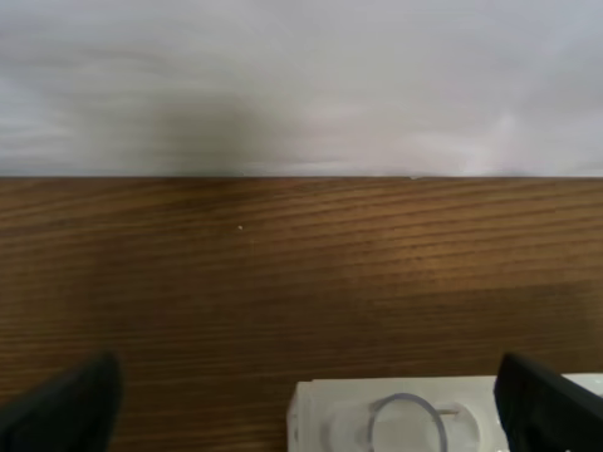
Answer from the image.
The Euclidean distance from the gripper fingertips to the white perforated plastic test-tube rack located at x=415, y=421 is five centimetres.
